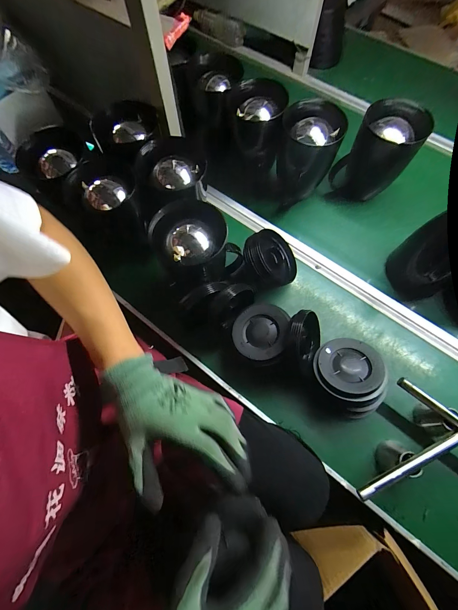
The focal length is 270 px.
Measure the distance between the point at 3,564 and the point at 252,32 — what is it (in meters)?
1.312

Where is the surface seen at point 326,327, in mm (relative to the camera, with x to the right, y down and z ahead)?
(209, 47, 581)

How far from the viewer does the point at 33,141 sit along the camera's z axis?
0.540m

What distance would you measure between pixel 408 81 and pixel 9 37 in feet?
3.599

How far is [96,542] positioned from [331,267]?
64.2cm

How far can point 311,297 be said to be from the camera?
604 mm

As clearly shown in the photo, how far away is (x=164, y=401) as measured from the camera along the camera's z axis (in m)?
0.286

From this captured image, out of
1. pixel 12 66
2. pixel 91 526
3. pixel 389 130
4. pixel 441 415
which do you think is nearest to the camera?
pixel 91 526

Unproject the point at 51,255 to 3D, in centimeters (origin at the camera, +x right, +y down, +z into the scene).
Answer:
(-18.2, -5.1, 27.8)

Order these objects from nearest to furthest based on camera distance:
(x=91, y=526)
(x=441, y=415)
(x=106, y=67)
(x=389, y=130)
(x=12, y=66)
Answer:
1. (x=91, y=526)
2. (x=441, y=415)
3. (x=389, y=130)
4. (x=12, y=66)
5. (x=106, y=67)

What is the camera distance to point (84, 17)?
583 mm

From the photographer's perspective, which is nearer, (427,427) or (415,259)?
(427,427)

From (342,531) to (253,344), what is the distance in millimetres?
370

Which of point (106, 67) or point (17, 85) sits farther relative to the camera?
point (106, 67)

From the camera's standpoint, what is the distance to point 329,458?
1.626 ft

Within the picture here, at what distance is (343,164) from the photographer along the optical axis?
0.615 m

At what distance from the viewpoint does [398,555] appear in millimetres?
430

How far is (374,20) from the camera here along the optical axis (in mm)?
1268

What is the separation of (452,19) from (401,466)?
110.50 inches

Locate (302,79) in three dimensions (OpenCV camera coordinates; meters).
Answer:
(0.234, -0.721, 0.866)

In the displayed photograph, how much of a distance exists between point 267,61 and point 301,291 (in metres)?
0.819

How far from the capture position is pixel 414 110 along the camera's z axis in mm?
537

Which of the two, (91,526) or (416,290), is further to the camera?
(416,290)
